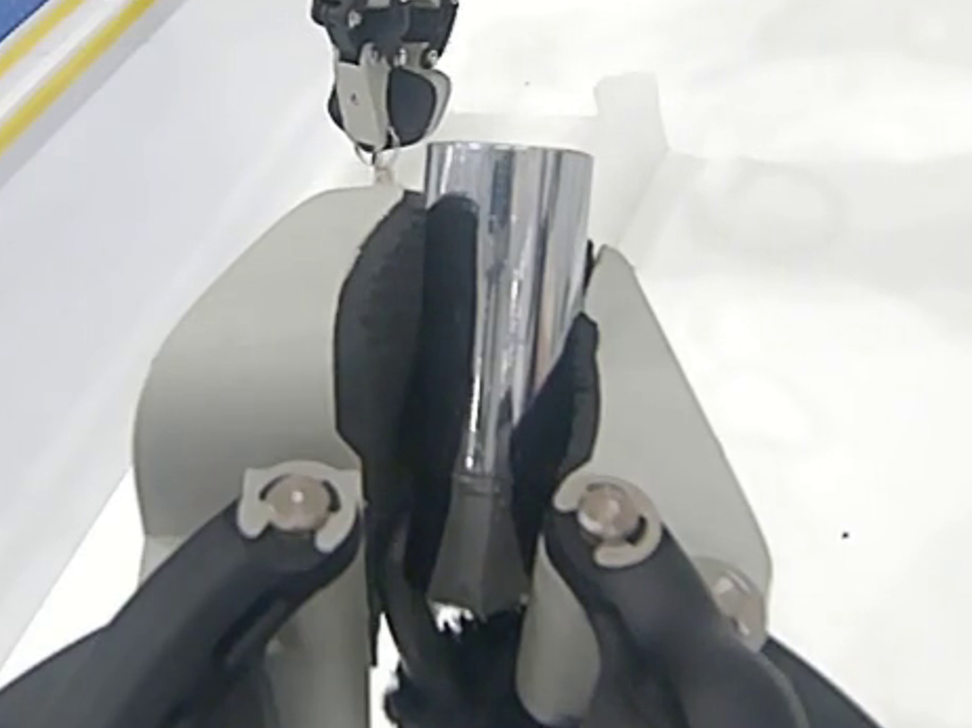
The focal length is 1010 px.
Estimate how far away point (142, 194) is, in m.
1.988
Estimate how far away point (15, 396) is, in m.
1.611
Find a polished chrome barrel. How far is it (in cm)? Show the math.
Location: (508, 207)
Edges: (509, 146), (509, 609)
Size in pixels = 609 - 146 = 463 px
Physical size ≈ 5.0 cm
Depth = focal length × physical size / size in pixels = 1010 × 5.0 / 463 = 10.9 cm
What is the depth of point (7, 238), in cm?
202.1
